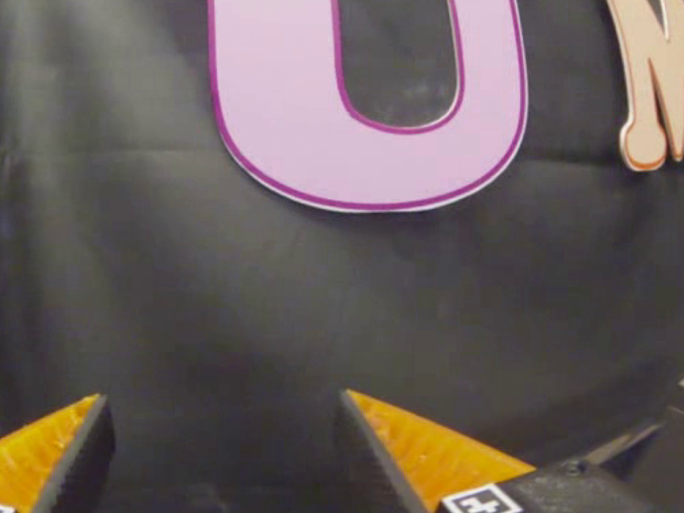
Q: Compute the depth of the spot at (223, 392) in camera coordinates. Reply in plain English.
A: It's 33.8cm away.
Q: What's the camera's distance to the spot at (447, 180)? Reply in plain English.
A: Its depth is about 35.2cm.
Q: Using depth, how far is the spot at (82, 319) from the spot at (223, 392)? Reply in plain English.
A: Approximately 13.1cm.
Q: I'd like the distance from the camera to the spot at (213, 208). Reply in plain English.
A: 31.5cm.
Q: am i right that the spot at (153, 448) is further from camera than the spot at (492, 339)
Yes or no?
A: No
Q: Next, the distance between the spot at (153, 448) and the spot at (492, 339). Reply in plain English.
A: ~31.8cm
Q: Depth to the spot at (561, 98), please. Reply in plain English.
A: Maybe 35.9cm.
Q: If I'm looking through this camera, how far away is the spot at (82, 319)? Reply in plain English.
A: I'd say 29.7cm.
